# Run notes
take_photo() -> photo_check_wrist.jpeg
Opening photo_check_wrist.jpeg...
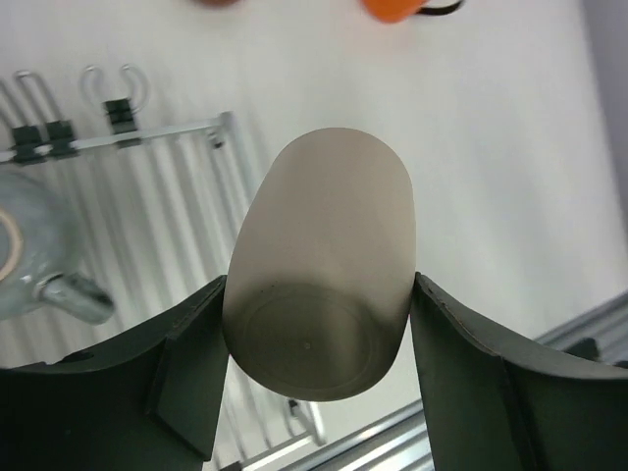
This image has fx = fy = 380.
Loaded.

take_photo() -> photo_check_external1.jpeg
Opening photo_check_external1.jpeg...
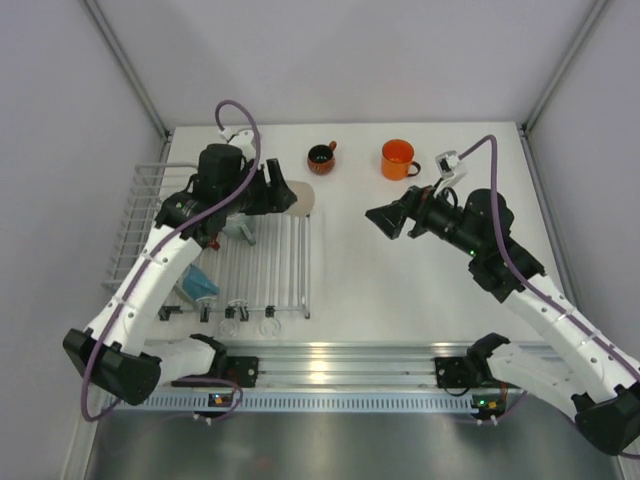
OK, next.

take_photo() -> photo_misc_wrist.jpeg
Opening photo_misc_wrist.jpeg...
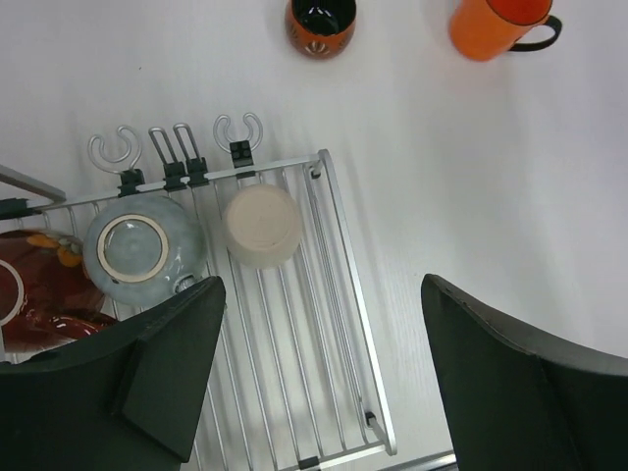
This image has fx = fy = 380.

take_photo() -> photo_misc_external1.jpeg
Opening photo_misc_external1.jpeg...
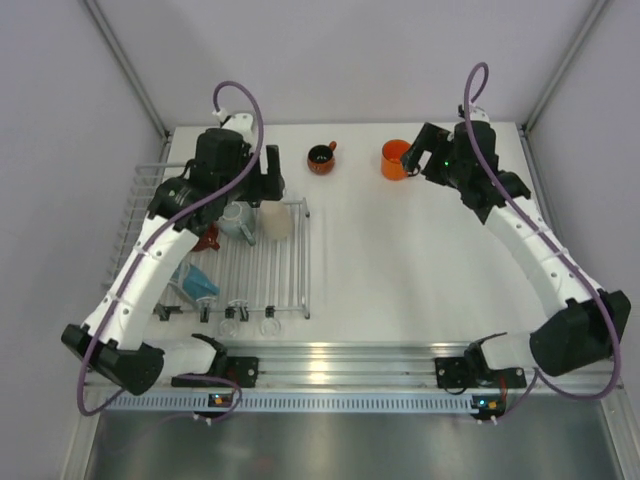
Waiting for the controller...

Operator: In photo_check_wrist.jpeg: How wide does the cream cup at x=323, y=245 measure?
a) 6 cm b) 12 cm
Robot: a
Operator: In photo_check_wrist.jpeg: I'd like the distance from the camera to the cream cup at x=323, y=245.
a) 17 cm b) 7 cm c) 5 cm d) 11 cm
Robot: d
